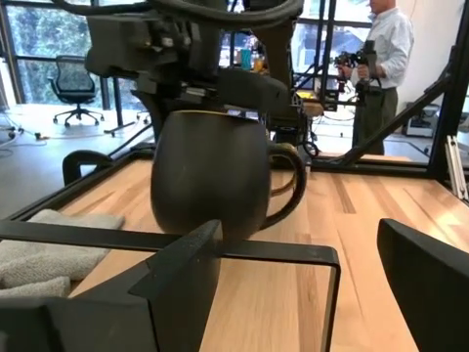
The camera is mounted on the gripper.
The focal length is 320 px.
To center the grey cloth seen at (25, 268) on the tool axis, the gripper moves twenty-six centimetres to the left and fourteen centimetres down.
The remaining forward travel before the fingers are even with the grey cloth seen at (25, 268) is seventeen centimetres.
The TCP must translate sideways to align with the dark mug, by six centimetres to the left.
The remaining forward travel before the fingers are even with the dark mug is thirteen centimetres.
